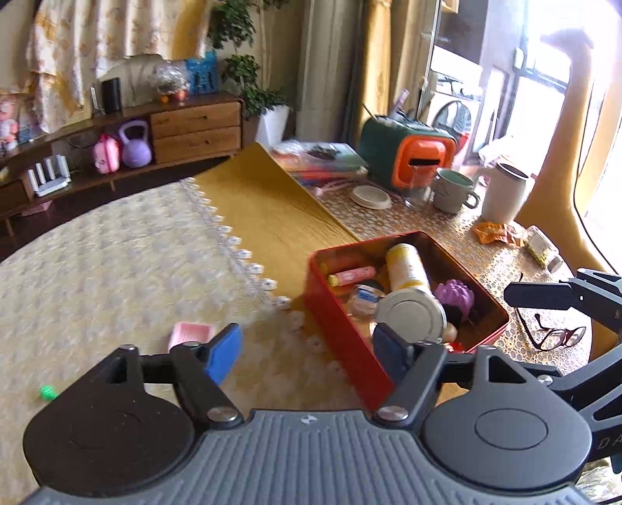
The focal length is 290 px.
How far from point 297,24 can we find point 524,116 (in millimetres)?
2234

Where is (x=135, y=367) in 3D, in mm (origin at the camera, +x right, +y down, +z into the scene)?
(-52, 33, 72)

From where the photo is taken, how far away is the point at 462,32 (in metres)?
1.43

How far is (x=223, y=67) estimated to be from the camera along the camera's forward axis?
143.8cm

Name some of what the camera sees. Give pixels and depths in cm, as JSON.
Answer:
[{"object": "white jug", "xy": [505, 192], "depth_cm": 48.8}, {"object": "red tin", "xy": [342, 342], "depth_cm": 27.0}, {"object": "mug", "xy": [453, 190], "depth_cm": 52.1}, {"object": "pink tube", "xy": [352, 277], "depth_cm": 35.5}, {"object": "snack wrapper", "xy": [498, 233], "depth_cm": 48.9}, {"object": "yellow can", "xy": [406, 268], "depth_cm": 33.4}]

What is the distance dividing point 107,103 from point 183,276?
62.81 inches

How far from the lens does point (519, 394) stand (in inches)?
2.06

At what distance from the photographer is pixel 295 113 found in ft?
5.58

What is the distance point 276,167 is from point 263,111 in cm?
113.3

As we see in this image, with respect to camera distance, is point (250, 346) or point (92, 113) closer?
point (250, 346)

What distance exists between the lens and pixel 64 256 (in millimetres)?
358

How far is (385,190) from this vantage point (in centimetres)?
59.4

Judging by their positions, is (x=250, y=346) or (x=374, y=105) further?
(x=374, y=105)

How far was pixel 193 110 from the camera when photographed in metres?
1.31

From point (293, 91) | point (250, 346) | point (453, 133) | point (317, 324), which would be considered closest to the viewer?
point (250, 346)

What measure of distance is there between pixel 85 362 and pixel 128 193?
1569mm

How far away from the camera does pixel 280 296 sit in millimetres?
350

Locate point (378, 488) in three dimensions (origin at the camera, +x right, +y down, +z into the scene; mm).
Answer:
(12, 39, 37)
